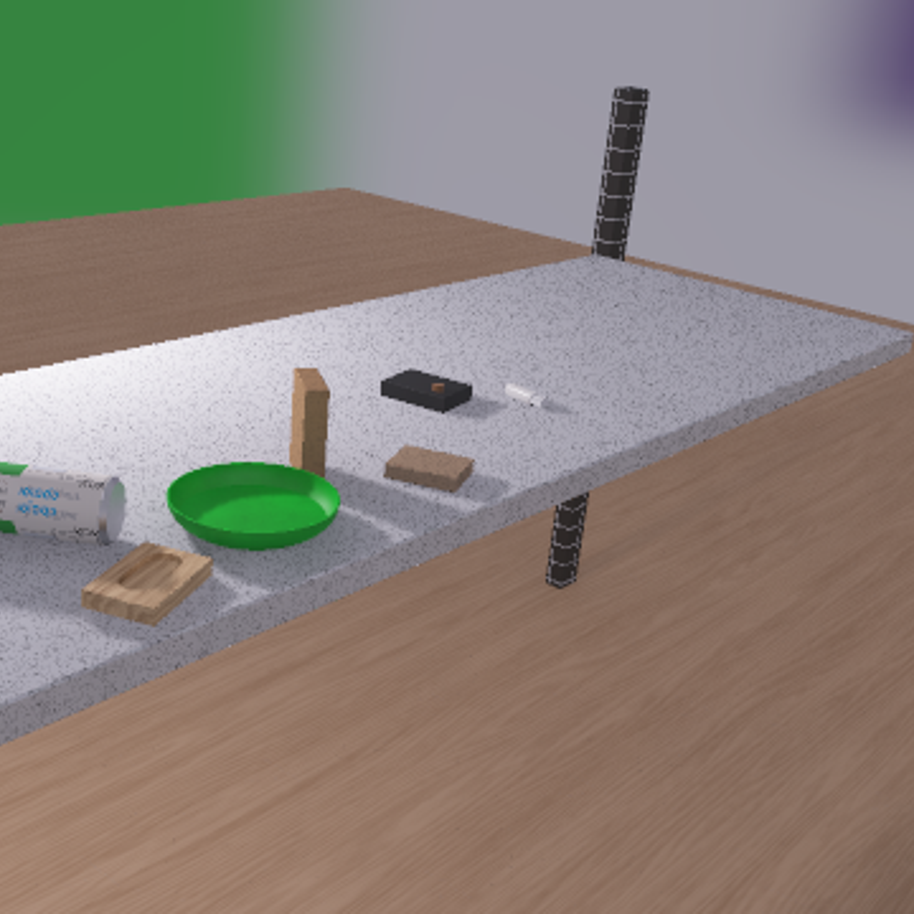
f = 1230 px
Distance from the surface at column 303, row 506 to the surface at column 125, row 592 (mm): 211
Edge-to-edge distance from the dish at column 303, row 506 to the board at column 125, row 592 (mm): 29
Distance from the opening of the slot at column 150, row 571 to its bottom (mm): 6
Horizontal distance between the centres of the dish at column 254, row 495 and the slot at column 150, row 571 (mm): 137
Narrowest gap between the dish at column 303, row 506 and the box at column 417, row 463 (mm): 81
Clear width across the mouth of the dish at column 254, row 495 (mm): 135
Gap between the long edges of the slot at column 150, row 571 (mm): 28
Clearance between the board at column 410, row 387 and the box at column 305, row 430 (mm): 195
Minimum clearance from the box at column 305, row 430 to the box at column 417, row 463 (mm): 57
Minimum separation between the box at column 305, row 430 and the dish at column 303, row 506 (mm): 11
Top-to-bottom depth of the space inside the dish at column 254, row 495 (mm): 17
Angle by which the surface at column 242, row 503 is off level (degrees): 0
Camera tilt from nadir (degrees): 68
